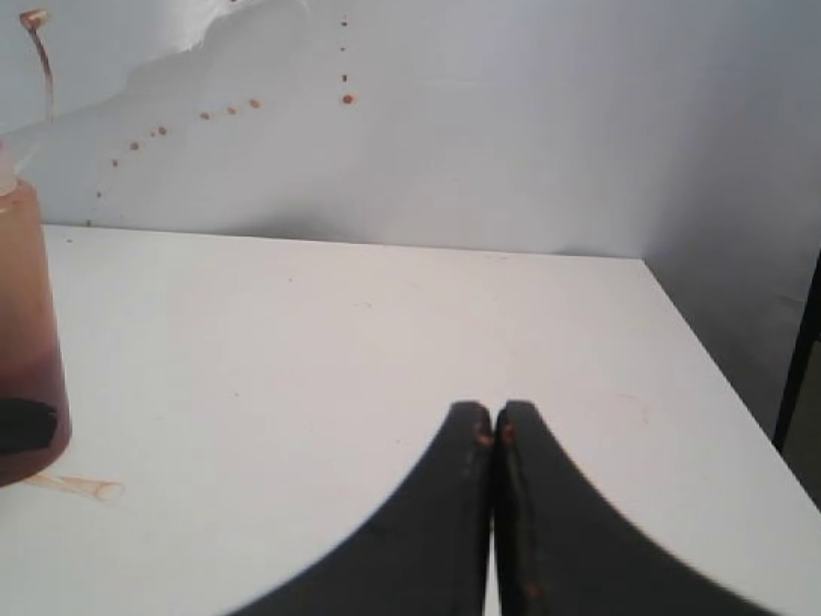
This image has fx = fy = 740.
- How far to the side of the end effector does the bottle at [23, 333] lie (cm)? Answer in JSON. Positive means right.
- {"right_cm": -19.2}
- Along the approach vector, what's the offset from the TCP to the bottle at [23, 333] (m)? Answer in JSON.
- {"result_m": 0.190}
